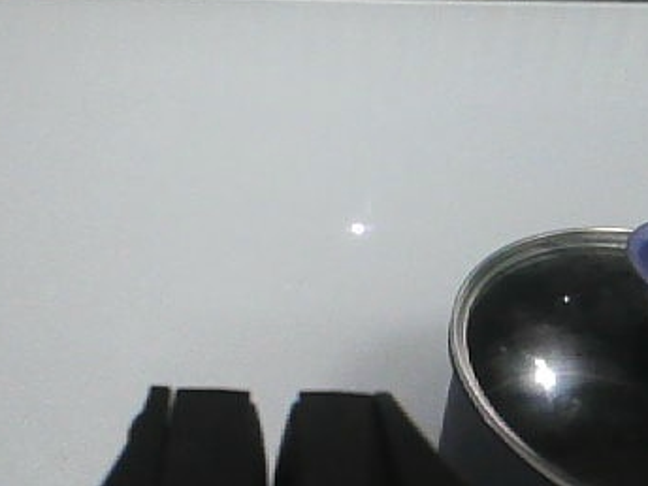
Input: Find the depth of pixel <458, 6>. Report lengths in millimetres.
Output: 860 millimetres
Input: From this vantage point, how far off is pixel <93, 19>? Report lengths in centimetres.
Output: 79.1 centimetres
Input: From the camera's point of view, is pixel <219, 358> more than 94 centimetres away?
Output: nope
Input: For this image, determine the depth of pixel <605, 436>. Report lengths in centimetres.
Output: 32.6 centimetres
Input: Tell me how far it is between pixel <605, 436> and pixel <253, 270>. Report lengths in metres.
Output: 0.256 metres
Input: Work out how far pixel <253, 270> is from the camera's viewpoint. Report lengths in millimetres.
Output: 535 millimetres
